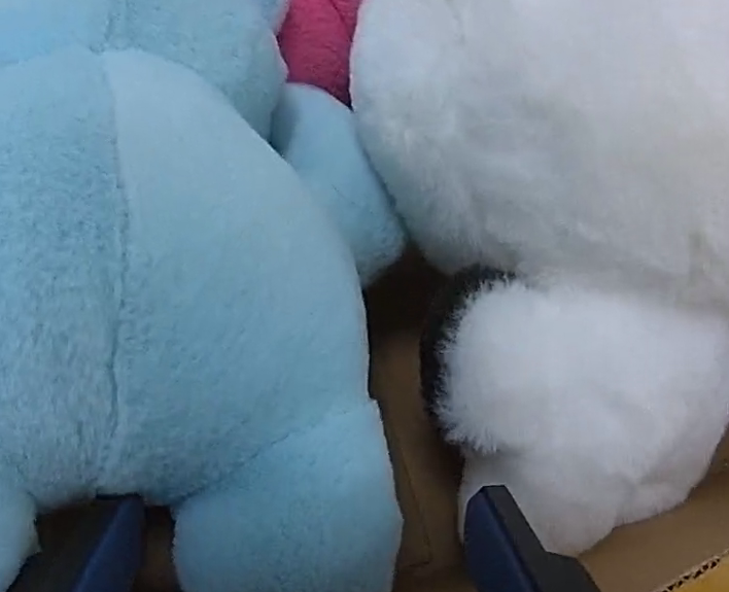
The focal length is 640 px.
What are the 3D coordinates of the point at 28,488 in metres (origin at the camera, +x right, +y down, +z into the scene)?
(-0.055, 0.031, 0.090)

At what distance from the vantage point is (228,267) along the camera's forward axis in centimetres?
10.4

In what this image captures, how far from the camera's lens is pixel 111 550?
0.09m

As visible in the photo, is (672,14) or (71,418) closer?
(71,418)

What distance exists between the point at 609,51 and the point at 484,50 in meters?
0.03

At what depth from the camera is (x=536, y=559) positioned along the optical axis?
8.8cm

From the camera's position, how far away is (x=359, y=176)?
15.1 centimetres

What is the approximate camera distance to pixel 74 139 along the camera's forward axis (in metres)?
0.10

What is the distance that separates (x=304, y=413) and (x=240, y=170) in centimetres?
4.5

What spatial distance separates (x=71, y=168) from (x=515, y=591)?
0.317 ft

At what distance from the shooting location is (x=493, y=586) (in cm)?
9.7

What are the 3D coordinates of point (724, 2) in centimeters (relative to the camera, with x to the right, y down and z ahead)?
(8.5, -6.9, 11.9)

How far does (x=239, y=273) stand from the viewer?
4.14 inches

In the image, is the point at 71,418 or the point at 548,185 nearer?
the point at 71,418

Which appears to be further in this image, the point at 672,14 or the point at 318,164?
the point at 318,164

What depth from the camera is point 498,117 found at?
0.412 feet

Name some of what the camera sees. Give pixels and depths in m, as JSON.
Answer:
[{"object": "white plush", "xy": [588, 190], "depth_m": 0.123}]

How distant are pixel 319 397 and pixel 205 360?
0.02 metres
